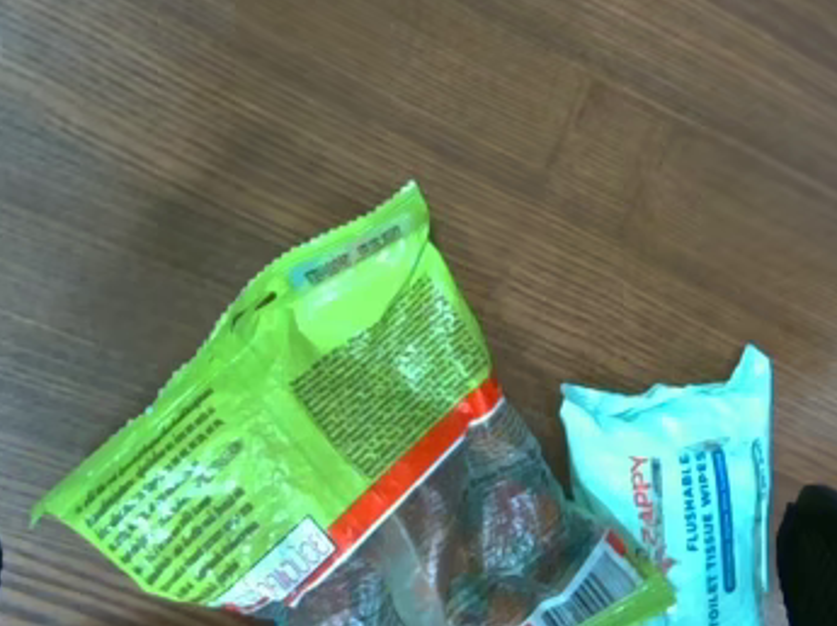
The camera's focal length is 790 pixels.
Which direction, right or left, would you tug the barcode to get it nearer the middle of the image?
Left.
After a quarter turn clockwise, is the barcode below or above the green packet seen at (x=323, y=496)?
Below.
